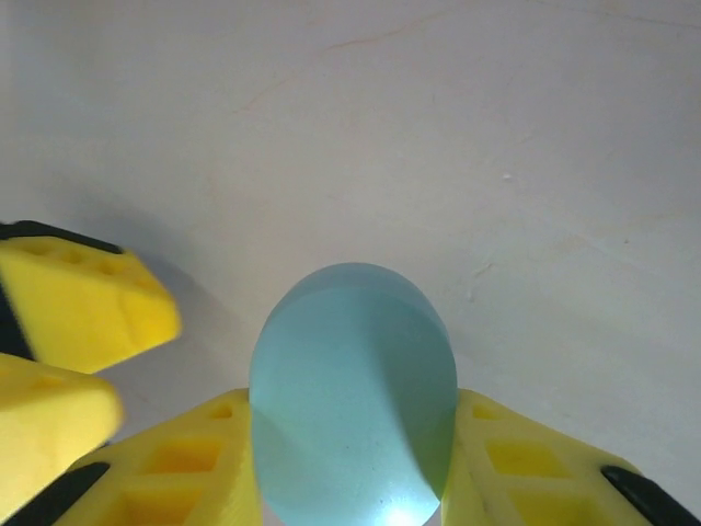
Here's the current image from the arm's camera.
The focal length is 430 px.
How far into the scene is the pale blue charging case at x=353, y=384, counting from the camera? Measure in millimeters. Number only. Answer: 78
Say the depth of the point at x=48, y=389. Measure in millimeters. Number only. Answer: 98
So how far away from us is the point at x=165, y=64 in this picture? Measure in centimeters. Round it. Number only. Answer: 18
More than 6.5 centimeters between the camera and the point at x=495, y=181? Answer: Yes.
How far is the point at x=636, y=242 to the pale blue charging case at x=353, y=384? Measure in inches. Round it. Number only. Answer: 3
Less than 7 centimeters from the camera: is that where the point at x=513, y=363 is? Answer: No.
